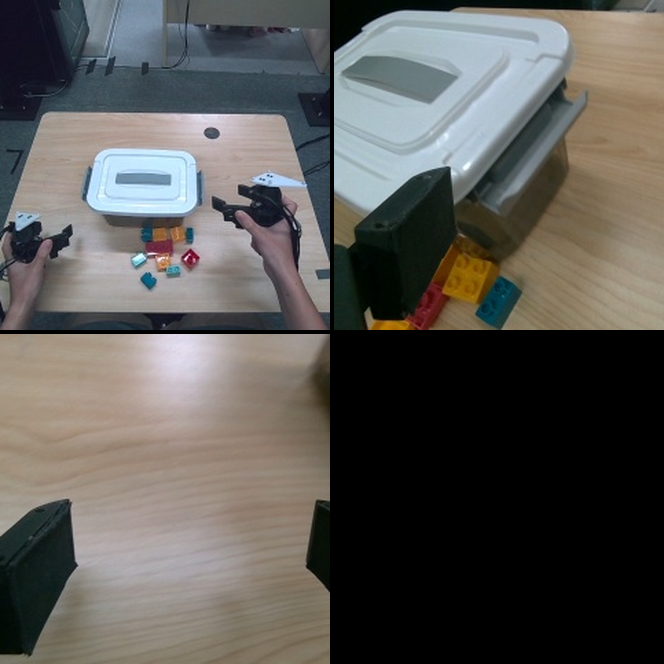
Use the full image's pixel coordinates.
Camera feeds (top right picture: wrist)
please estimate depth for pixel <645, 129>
27.9 centimetres.
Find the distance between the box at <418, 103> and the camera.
19.9 centimetres.
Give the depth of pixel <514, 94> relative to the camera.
17.7 centimetres.
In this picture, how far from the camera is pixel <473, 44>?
23.0 centimetres.
